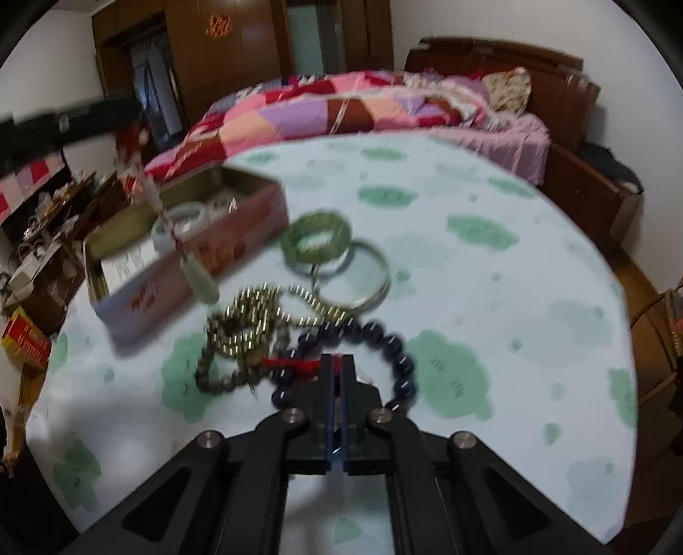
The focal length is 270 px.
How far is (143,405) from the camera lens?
12.8cm

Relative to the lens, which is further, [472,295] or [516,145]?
[516,145]

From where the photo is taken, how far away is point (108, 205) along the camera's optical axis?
4.846 feet

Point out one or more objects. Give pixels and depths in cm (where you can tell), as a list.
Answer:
- pendant [204,282]: 15.1 cm
- open tin box [188,240]: 17.9 cm
- cloud-print cloth [497,311]: 16.4 cm
- green jade bracelet [317,238]
- dark purple bead bracelet [387,342]
- gold bead chain [250,320]

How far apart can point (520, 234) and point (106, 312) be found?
0.356m

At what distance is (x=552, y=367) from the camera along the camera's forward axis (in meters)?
0.125

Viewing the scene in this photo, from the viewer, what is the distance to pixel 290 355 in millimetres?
149

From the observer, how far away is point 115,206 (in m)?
1.583

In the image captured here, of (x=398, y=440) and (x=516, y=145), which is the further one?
(x=516, y=145)

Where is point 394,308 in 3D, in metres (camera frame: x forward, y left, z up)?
(0.178, -0.035, -0.021)

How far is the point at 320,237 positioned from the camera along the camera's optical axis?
240 millimetres

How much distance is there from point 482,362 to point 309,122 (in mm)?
951

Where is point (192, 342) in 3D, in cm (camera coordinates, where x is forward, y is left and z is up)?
(16.7, 10.6, -4.5)

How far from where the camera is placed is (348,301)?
18.6 centimetres

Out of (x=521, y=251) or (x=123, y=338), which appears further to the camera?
(x=521, y=251)

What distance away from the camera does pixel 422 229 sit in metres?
0.235

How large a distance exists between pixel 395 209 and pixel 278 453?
0.796 ft

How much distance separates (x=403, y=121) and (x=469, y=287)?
0.993 meters
